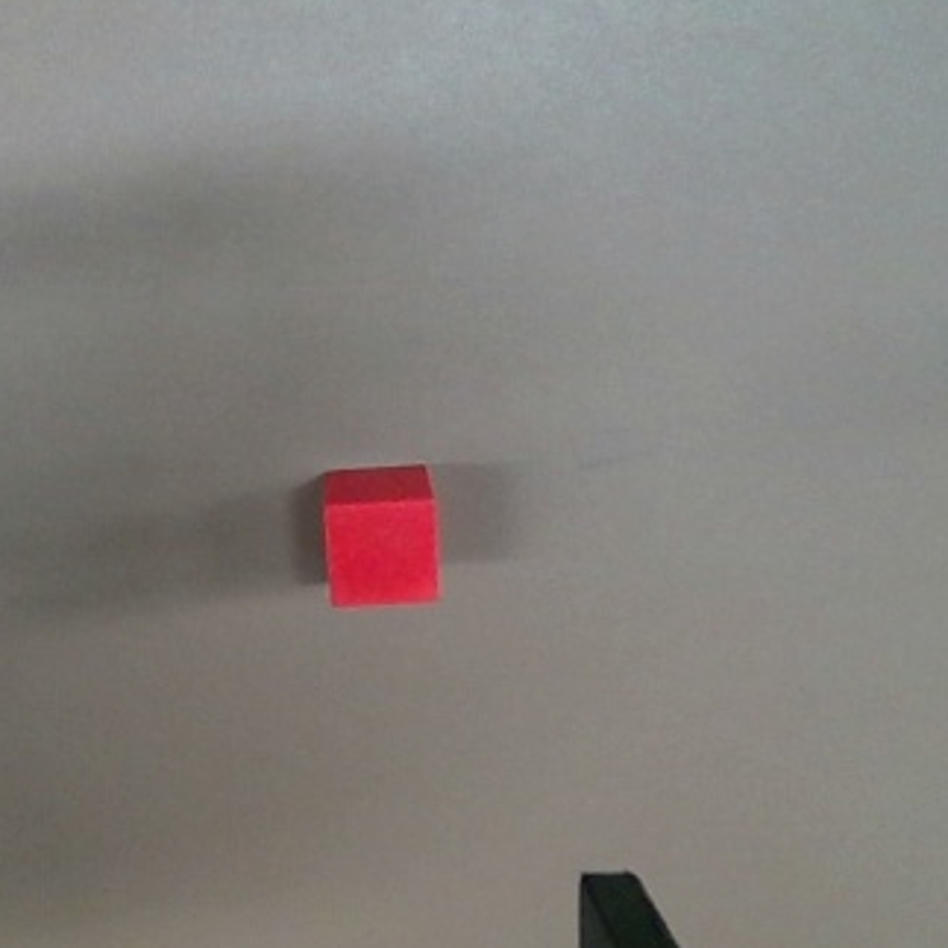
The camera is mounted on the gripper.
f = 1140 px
How far do I shift left or right to line up with the red cube? (in mm) Estimate: 30 millimetres to the right.
Tell me the along-axis distance from the gripper's tips to the red cube. (in mm) 199 millimetres or so.
